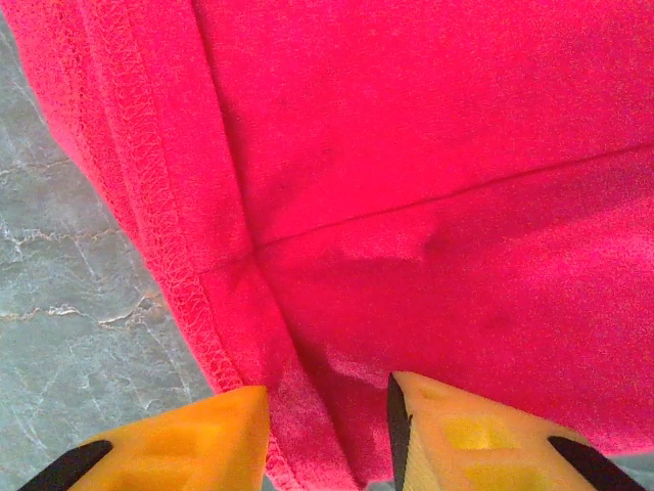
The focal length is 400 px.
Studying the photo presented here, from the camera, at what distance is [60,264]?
0.434 ft

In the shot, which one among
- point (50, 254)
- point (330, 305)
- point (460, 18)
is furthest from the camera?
point (50, 254)

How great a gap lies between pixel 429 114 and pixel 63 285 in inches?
5.03

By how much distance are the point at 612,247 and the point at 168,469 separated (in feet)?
0.345

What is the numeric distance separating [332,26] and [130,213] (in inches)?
2.77

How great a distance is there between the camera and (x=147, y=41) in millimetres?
98

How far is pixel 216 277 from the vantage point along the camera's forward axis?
10.6 cm

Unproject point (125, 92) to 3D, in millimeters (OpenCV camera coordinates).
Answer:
(-49, -38, 99)

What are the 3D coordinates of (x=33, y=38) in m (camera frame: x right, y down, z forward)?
(-0.076, -0.055, 0.105)

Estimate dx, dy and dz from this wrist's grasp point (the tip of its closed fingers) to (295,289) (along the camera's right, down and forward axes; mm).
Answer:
(-8, -23, 17)

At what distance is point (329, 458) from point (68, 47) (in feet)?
0.433

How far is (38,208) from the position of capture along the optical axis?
0.128m

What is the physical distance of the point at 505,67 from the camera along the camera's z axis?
3.58 inches

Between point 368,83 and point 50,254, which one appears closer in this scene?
point 368,83

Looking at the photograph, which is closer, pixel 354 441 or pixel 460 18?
pixel 460 18

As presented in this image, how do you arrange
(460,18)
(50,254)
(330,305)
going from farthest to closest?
(50,254)
(330,305)
(460,18)

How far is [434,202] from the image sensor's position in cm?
10.1

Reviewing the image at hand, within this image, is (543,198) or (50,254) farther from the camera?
(50,254)

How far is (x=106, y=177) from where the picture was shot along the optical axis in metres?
0.107

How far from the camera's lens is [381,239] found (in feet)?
0.341

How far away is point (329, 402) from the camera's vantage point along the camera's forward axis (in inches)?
4.57

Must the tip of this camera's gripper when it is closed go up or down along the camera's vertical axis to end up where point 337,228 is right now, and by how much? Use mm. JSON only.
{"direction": "up", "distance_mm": 39}

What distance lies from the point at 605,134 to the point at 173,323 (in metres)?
0.126

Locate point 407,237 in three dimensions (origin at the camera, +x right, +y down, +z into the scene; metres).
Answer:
(0.022, -0.002, 0.103)

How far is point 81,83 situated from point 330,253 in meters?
0.078

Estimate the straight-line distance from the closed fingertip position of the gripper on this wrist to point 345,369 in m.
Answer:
0.020

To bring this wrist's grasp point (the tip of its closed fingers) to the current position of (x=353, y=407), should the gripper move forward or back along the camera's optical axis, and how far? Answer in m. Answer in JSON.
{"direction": "forward", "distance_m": 0.021}
